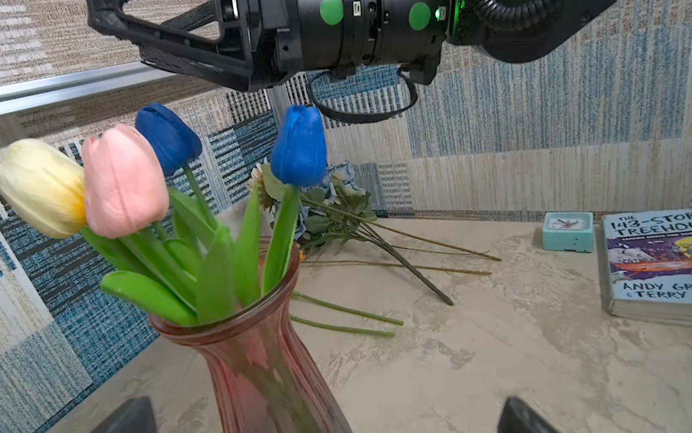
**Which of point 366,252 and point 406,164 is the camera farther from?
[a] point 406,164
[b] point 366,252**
a

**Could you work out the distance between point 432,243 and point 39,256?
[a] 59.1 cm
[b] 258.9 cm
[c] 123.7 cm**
a

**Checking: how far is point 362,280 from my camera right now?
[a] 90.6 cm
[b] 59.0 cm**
b

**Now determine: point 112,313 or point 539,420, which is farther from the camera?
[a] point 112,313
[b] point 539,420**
a

